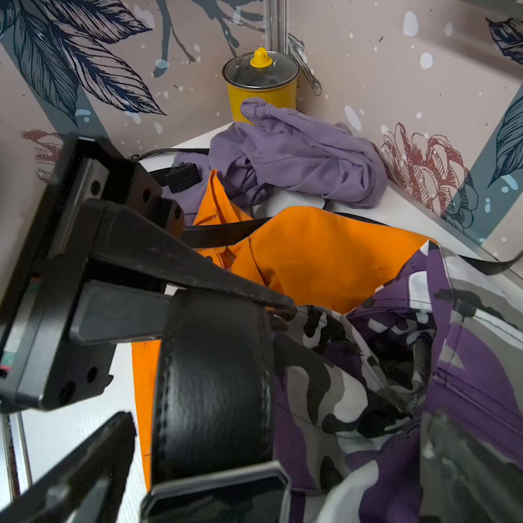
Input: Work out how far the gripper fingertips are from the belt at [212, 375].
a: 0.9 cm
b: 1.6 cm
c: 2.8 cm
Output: c
